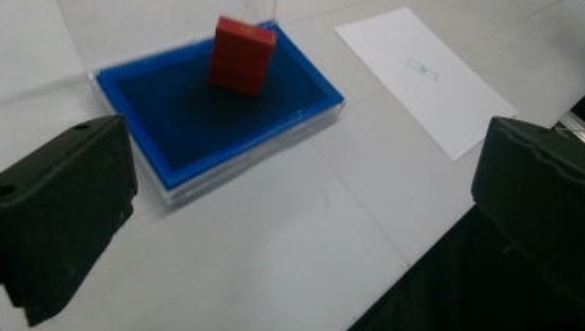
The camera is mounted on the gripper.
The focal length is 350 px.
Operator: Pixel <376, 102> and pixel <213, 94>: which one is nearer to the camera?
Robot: Pixel <213, 94>
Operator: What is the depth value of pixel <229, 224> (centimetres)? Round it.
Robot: 19 cm
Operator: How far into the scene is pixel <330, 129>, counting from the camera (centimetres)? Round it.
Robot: 24 cm
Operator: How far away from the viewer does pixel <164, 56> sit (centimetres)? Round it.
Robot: 21 cm
